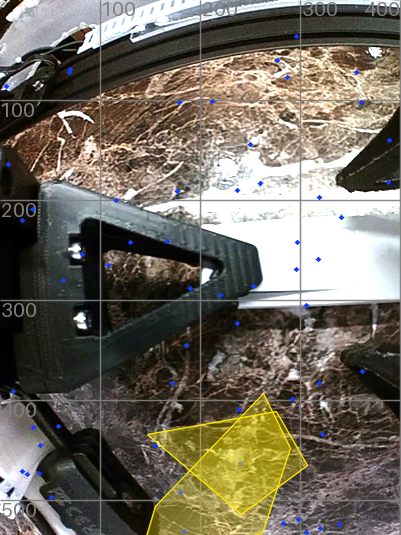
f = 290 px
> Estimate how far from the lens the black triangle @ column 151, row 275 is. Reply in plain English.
It's about 15.2 cm away.
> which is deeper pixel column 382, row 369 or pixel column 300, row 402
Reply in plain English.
The more distant is pixel column 300, row 402.
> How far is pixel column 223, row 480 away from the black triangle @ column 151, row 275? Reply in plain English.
Roughly 11.8 cm in a straight line.
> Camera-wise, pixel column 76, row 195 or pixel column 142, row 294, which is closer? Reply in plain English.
Pixel column 76, row 195 is in front.
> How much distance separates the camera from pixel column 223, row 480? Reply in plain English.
Pixel column 223, row 480 sits about 12.4 cm away.
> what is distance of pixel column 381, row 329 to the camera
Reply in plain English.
The depth is 11.1 cm.
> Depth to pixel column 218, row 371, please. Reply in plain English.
13.3 cm.
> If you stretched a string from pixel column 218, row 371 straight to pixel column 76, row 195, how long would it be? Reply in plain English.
I get 10.0 cm.
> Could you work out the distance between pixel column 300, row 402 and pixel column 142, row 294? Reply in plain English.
9.7 cm or so.
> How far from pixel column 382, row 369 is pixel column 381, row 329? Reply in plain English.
I'd say 5.6 cm.
